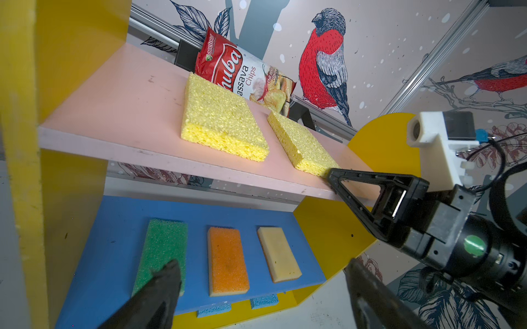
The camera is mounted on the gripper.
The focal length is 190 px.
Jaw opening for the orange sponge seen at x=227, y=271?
6.9 cm wide.
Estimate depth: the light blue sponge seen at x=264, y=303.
It's roughly 47.0 cm from the lens.
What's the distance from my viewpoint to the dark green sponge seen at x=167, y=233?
33.6 cm or so.
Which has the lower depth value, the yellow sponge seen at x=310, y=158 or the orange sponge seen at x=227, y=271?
The yellow sponge.
